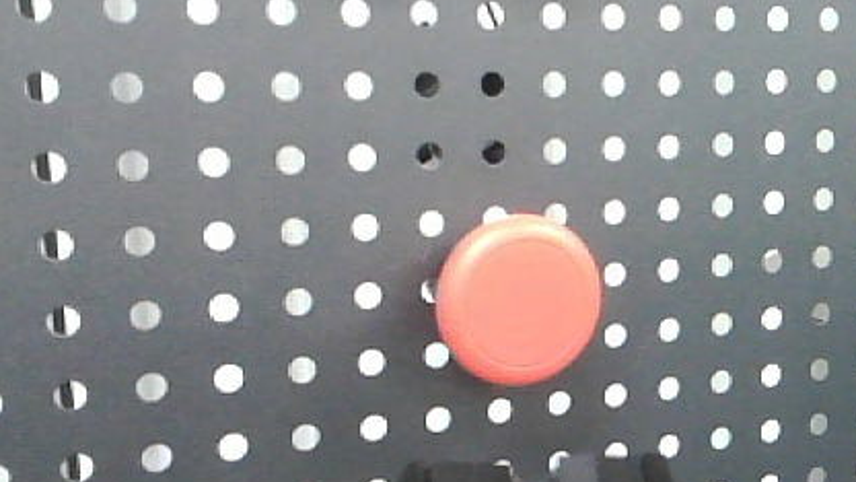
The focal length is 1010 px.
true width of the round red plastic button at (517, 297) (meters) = 0.039
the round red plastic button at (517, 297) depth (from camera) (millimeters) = 227
